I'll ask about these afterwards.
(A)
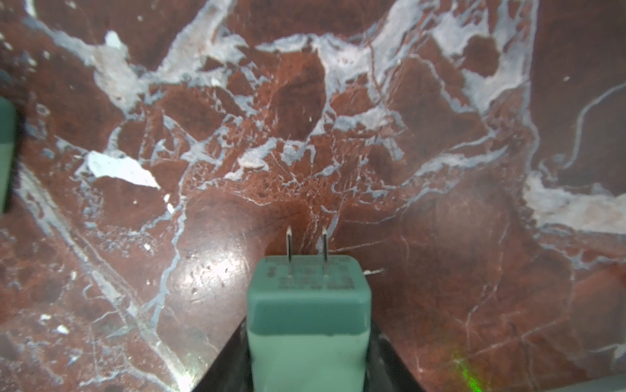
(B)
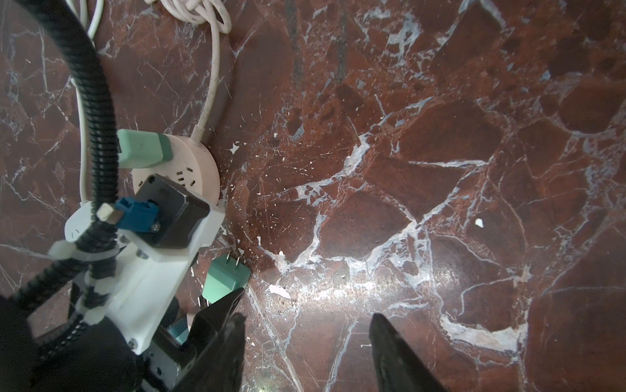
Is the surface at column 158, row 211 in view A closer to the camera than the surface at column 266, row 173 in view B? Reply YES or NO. YES
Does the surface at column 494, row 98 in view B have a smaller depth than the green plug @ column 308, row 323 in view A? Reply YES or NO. NO
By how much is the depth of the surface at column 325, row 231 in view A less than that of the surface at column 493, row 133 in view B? 83 mm
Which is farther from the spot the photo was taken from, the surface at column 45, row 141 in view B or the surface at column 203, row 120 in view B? the surface at column 45, row 141 in view B
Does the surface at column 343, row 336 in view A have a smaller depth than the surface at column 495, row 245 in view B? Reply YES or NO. YES
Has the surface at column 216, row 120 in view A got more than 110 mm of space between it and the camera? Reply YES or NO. NO
